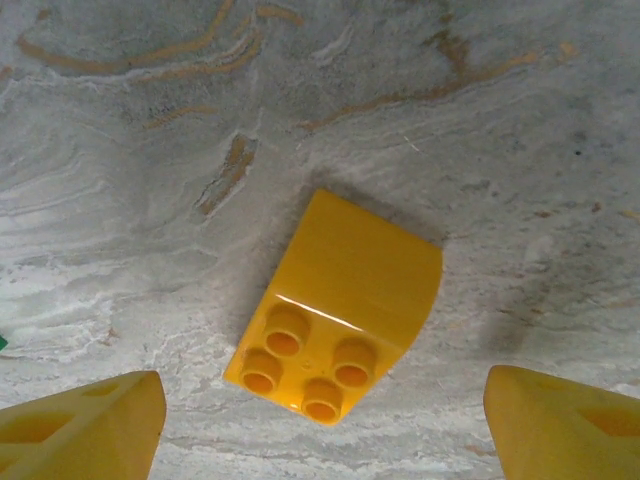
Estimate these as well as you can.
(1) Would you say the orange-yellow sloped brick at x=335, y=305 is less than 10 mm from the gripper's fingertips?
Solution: Nope.
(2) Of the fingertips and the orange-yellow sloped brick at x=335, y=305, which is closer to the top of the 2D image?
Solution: The orange-yellow sloped brick at x=335, y=305.
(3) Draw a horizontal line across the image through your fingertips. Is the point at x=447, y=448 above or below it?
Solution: Below.
